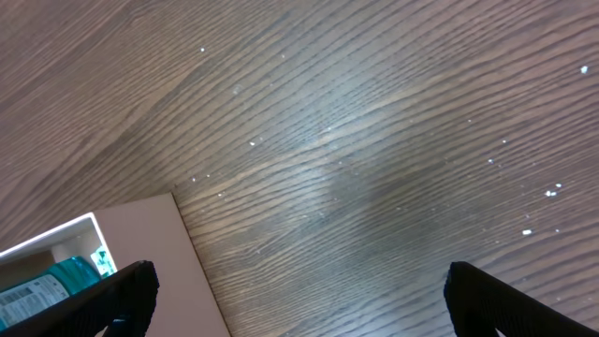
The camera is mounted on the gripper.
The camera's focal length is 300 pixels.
Q: I'm aiming for the bottle: left or right from here?
A: Left.
Q: Tool tip moves 40 cm along its heading. Still short of the bottle afterwards? Yes or no?
A: No.
